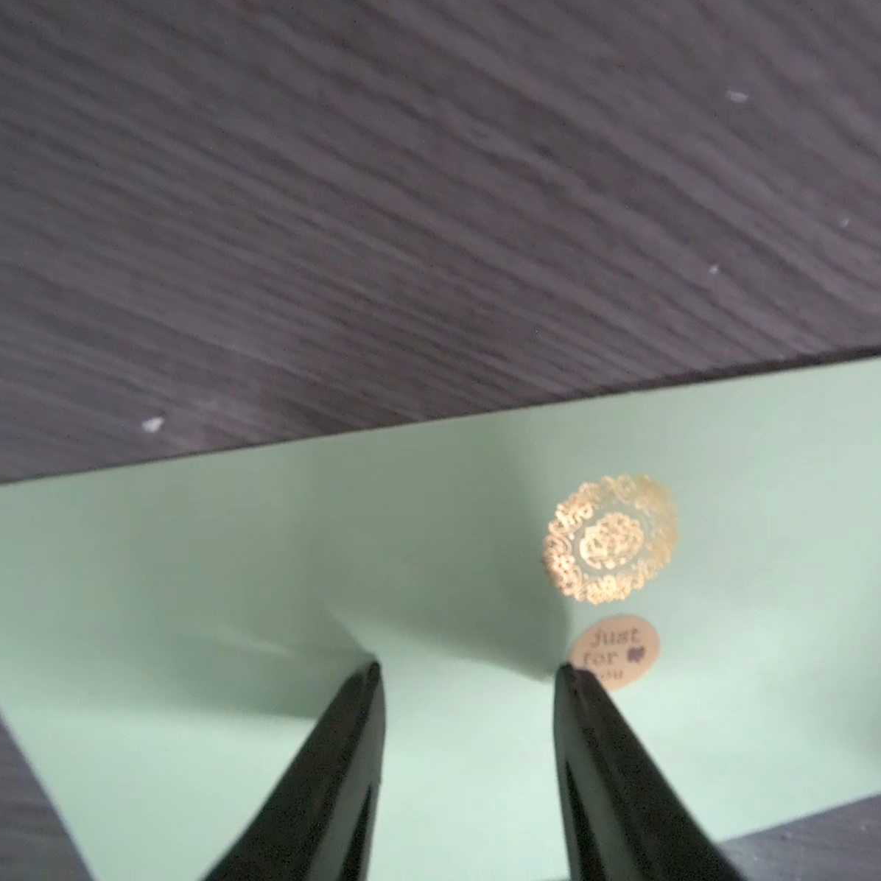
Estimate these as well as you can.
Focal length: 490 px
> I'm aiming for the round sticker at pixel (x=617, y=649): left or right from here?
right
